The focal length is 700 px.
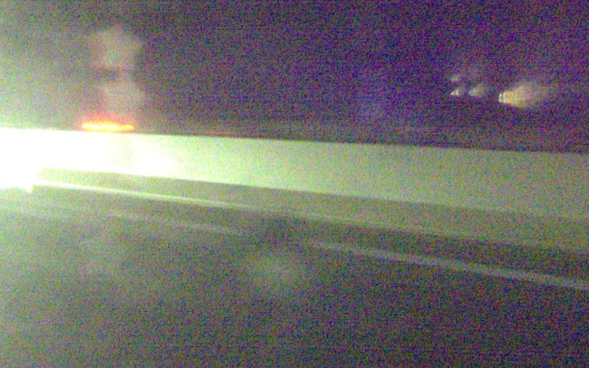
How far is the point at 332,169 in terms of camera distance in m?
8.61

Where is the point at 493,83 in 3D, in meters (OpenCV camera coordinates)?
(9.48, -4.89, 36.21)

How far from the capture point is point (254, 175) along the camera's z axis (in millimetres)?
9162

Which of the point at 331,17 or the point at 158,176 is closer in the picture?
the point at 158,176

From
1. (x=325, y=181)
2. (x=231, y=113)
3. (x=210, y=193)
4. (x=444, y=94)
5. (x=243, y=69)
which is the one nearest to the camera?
(x=325, y=181)

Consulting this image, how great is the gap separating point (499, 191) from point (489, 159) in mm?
318

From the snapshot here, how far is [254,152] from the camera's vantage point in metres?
9.17

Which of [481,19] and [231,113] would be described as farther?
[231,113]

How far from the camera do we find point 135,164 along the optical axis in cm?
1028

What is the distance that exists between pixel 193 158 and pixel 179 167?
10.1 inches

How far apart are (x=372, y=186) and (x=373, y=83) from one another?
84.5 feet

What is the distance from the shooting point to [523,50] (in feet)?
115

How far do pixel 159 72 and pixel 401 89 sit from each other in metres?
19.2

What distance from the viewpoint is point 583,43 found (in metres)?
33.1

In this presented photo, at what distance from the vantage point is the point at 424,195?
801 cm

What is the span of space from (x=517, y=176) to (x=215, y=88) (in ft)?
122

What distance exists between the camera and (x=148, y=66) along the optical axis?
154 feet

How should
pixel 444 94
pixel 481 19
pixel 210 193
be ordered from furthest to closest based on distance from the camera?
pixel 481 19 > pixel 444 94 > pixel 210 193

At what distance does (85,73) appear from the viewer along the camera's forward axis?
52.3 metres

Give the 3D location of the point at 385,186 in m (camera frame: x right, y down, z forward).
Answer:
(0.98, 0.00, 8.25)

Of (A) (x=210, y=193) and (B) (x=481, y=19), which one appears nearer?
(A) (x=210, y=193)

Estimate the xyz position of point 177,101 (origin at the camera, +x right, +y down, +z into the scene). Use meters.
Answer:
(-7.96, -5.33, 47.01)

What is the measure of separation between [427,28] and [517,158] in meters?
34.3
